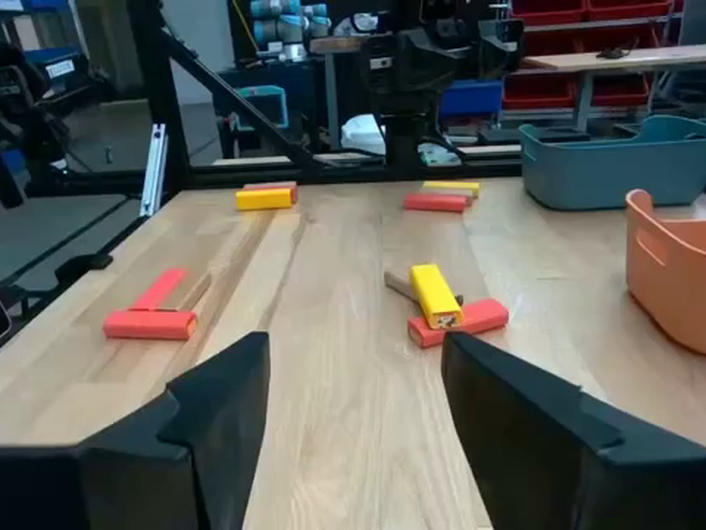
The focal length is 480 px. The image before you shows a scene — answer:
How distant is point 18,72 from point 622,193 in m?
0.799

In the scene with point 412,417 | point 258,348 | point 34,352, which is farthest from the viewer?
point 34,352

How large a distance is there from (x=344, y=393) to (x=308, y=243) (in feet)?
0.826

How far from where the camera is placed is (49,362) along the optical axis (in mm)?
356

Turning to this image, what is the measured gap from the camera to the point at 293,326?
0.390 m

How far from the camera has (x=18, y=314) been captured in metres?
0.411

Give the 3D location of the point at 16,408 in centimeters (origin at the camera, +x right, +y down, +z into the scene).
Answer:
(-23.3, 10.0, 31.0)

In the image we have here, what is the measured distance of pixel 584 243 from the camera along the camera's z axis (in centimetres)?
50.4

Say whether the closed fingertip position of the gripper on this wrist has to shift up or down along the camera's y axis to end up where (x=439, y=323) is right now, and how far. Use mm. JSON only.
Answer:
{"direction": "down", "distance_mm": 23}

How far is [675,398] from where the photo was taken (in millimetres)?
305

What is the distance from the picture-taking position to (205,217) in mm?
630

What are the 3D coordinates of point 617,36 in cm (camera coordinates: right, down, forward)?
(188.0, -163.7, 353.7)

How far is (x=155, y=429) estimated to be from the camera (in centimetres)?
5.9

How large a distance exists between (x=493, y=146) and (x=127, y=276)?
60.2cm

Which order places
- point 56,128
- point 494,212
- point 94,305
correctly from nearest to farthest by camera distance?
point 94,305, point 494,212, point 56,128

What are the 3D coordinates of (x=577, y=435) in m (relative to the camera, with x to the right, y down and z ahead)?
(0.029, 0.022, 0.064)

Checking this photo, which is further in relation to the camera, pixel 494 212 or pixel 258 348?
pixel 494 212

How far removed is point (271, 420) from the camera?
0.296 meters

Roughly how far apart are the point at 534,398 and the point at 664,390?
294mm

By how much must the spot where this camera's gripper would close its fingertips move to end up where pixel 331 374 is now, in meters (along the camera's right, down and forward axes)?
(-0.017, 0.058, 0.224)

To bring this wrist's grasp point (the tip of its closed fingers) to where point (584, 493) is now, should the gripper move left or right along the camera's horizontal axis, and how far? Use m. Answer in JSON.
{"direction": "right", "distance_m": 0.027}

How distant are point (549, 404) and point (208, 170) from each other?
76.7 centimetres

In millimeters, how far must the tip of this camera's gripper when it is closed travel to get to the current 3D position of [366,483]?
174

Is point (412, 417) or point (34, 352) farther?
point (34, 352)

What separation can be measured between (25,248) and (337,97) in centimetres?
204.3

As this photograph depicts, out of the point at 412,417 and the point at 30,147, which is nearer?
the point at 412,417

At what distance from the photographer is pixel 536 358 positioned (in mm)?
343
